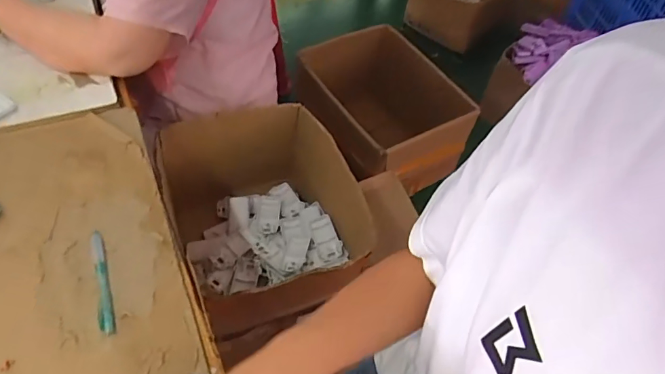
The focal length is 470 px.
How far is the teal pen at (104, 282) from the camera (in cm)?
49.4
